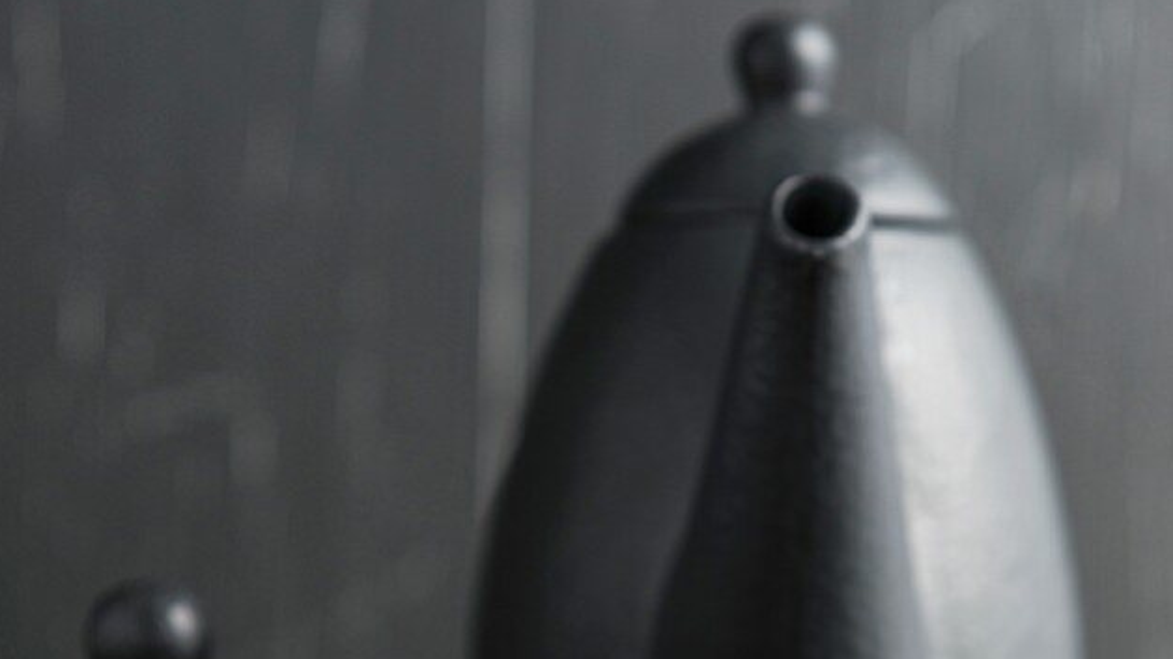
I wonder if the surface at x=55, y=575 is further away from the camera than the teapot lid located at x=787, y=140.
yes
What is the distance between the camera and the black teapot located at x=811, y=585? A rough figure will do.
0.64 meters
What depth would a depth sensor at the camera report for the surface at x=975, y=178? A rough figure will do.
0.88 meters
